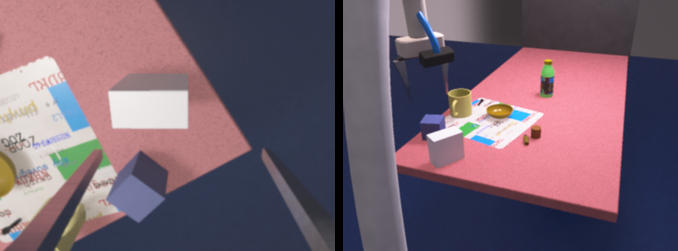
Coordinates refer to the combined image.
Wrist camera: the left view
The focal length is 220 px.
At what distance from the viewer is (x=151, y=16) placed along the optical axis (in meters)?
0.267

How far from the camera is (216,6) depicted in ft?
3.414

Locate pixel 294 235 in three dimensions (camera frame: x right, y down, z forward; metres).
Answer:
(0.921, 0.776, 1.671)

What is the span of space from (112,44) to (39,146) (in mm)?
207

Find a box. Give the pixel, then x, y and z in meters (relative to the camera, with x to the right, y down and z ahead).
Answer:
[149, 101], at (-0.018, -0.027, 0.231)

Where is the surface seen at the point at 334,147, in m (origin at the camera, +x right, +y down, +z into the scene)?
(1.031, 0.125, 1.333)

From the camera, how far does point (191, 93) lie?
0.309m

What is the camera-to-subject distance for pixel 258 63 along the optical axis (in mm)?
1149

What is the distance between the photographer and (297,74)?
1.157 m

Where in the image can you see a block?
(139, 186)

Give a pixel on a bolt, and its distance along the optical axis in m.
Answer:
(8,228), 0.443 m

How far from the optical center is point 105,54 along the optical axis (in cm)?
29.5

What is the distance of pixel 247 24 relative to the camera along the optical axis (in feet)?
3.490

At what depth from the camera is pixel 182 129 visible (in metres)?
0.336
